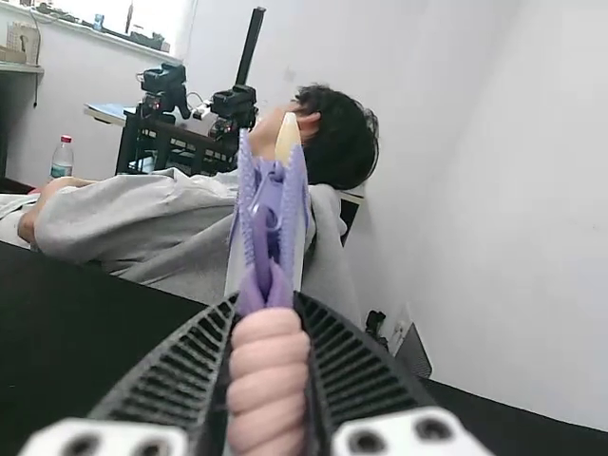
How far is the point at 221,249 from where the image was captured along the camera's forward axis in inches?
23.04

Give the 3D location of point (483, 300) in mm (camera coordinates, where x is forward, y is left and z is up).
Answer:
(1076, -460, -197)

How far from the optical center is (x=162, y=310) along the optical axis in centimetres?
51.6

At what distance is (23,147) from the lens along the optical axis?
208.2 cm

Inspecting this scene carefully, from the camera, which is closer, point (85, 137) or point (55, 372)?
point (55, 372)

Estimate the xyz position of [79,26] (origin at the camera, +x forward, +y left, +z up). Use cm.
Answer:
(186.3, 95.0, 84.7)

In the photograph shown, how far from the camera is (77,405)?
0.360m

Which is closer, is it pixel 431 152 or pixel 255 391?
pixel 255 391

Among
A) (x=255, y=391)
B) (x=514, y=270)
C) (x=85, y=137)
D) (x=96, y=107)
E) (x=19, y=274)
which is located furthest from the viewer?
(x=85, y=137)

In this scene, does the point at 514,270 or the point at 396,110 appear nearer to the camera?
the point at 514,270

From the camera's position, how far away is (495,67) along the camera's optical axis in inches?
58.20

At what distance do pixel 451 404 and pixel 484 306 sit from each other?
620mm

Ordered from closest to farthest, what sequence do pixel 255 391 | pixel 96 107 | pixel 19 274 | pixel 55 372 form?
pixel 255 391 → pixel 55 372 → pixel 19 274 → pixel 96 107

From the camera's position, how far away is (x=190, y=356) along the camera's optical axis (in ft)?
0.341

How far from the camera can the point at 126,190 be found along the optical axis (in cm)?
60.0

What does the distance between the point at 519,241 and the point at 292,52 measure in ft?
4.073

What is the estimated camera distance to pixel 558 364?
2.531 feet

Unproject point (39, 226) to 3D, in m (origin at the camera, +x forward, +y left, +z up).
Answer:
(0.612, 0.368, -0.007)

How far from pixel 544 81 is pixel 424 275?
0.714 metres

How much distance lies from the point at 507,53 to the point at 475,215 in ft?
1.879

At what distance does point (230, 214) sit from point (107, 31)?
1684mm

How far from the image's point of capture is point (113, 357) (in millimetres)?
422

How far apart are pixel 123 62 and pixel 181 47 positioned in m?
0.271
